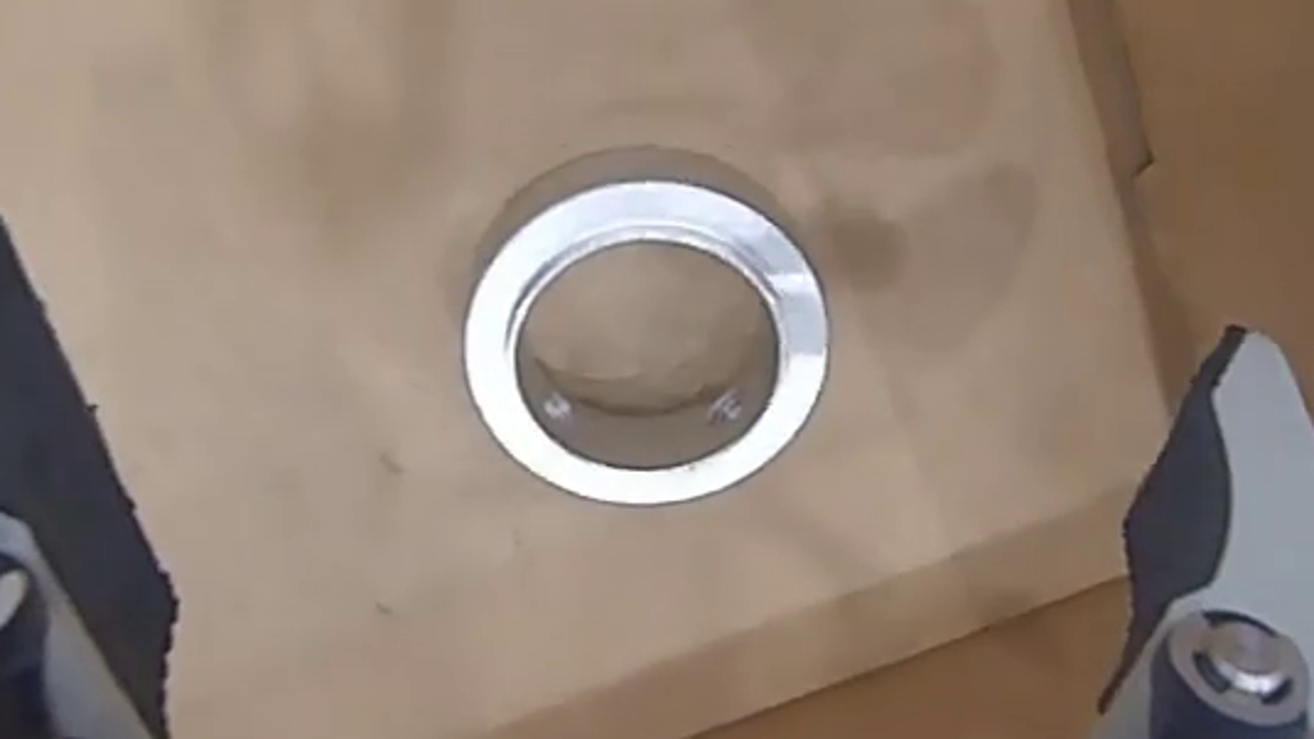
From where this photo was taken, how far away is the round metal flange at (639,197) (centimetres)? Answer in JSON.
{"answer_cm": 15.1}
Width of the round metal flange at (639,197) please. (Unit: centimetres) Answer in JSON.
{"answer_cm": 4.8}
